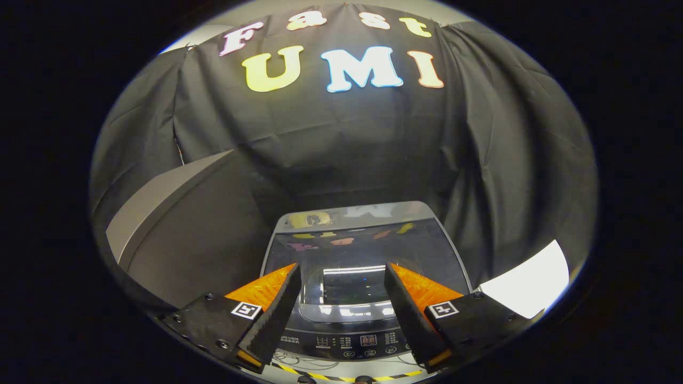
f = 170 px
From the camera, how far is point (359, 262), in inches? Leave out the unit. 11.9
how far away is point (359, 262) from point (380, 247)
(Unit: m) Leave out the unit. 0.052
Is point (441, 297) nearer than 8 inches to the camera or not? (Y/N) Y
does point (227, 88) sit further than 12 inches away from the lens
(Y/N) Y
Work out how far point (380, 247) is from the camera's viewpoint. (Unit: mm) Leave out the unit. 321
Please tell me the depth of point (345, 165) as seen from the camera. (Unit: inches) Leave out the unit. 32.6
